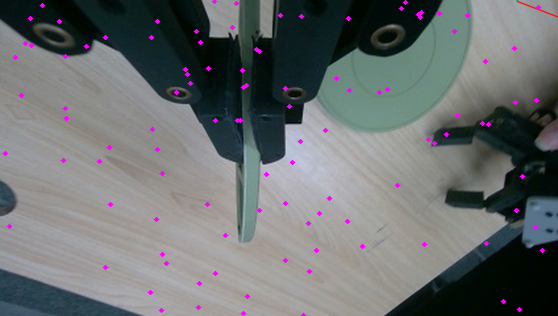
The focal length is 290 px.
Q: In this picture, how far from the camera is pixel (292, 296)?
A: 42 cm.
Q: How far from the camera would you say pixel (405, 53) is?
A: 27 cm.
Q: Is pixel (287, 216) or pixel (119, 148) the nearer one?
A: Pixel (119, 148).
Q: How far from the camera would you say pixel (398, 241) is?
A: 40 cm.
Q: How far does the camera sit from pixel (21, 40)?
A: 22 cm.
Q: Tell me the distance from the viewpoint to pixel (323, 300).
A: 44 cm.
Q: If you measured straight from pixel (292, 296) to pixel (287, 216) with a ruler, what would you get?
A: 15 cm.
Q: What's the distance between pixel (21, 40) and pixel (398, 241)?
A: 46 cm.
